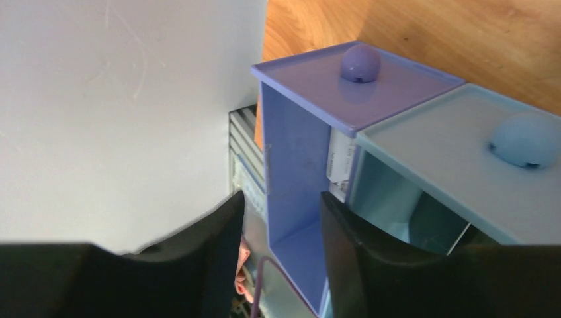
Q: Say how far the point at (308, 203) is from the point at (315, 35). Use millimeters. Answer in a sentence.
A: The direct distance between the point at (308, 203) and the point at (315, 35) works out to 136 millimeters.
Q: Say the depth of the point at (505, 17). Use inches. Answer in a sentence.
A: From the viewpoint of this photo, the point at (505, 17) is 4.5 inches away.
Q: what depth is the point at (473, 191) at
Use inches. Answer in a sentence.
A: Along the camera's viewing axis, the point at (473, 191) is 3.1 inches out.
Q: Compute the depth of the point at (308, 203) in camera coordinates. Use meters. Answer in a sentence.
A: The camera is separated from the point at (308, 203) by 0.251 meters.
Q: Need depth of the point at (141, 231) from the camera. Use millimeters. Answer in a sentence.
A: Along the camera's viewing axis, the point at (141, 231) is 480 millimeters out.
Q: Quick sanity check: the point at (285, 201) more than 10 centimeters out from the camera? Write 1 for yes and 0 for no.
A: 1
